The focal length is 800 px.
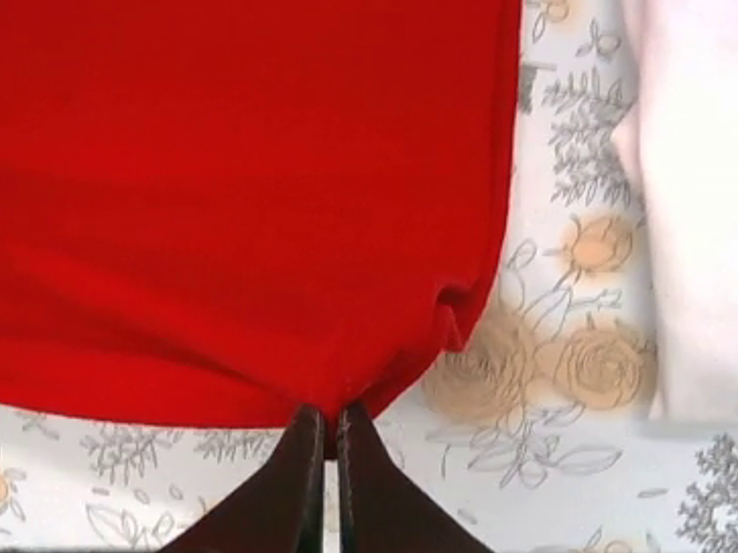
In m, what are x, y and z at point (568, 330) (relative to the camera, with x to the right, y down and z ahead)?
(0.065, 0.018, 0.264)

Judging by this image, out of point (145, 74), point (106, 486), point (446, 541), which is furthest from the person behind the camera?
point (106, 486)

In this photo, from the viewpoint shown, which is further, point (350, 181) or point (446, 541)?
point (350, 181)

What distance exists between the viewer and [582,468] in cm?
26.3

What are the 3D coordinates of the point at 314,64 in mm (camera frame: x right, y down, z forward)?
(-19, -72, 275)

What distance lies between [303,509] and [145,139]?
0.221 metres

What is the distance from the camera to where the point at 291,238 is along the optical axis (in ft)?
0.893

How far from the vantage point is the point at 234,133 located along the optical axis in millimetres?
279

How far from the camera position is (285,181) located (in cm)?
27.4

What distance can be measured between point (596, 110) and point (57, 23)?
198 millimetres

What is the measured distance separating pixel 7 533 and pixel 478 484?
0.661 feet

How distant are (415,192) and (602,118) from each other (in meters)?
0.064

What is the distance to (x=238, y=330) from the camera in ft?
0.895

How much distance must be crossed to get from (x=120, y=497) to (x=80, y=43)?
0.575ft

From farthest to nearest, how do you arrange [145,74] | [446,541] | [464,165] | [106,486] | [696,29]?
[106,486], [145,74], [464,165], [696,29], [446,541]

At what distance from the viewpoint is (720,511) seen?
0.252 m

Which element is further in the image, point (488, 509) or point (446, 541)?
point (488, 509)

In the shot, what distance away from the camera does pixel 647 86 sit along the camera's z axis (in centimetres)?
21.9

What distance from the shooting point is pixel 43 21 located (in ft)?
0.985

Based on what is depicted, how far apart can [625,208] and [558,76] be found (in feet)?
0.158

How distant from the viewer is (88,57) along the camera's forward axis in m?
0.294

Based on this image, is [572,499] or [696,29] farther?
[572,499]

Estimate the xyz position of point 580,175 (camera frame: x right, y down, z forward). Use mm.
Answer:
(68, -32, 263)
